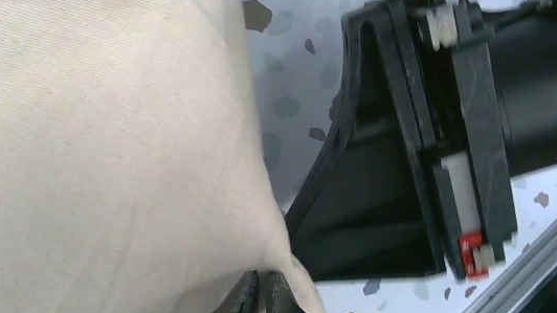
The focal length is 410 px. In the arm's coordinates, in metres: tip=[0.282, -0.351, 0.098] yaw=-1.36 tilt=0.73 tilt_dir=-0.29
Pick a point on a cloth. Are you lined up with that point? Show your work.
Cloth: pixel (111, 205)
Spot straight below the gripper: (260, 273)
Error right in the image ≈ -0.049 m
Error up in the image ≈ 0.029 m
Image right, in the arm's axes = (cos(yaw), sin(yaw)) = (cos(-1.36), sin(-1.36)) = (0.209, -0.978)
Image up, in the arm's axes = (-sin(yaw), cos(yaw)) = (0.978, 0.209)
Move = error right × image right + error up × image up = -0.049 × (0.209, -0.978) + 0.029 × (0.978, 0.209) = (0.018, 0.054) m
New position = tip + move = (0.282, -0.351) + (0.018, 0.054) = (0.300, -0.297) m
Distance to move = √(0.018² + 0.054²) = 0.057 m
Lined up (within 0.02 m)? 0.057 ≥ 0.02, so no
